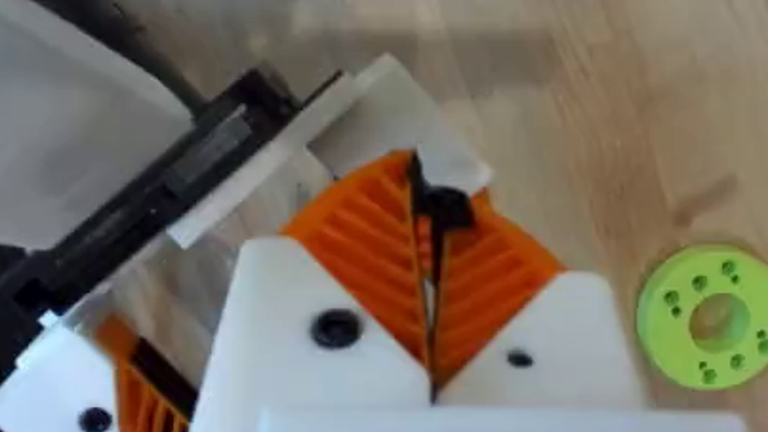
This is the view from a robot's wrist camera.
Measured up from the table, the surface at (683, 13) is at 0 inches.
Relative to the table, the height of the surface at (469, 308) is 11 inches.
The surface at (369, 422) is 13 inches above the table.
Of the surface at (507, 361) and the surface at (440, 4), the surface at (507, 361) is higher.
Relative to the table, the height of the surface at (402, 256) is 11 inches.
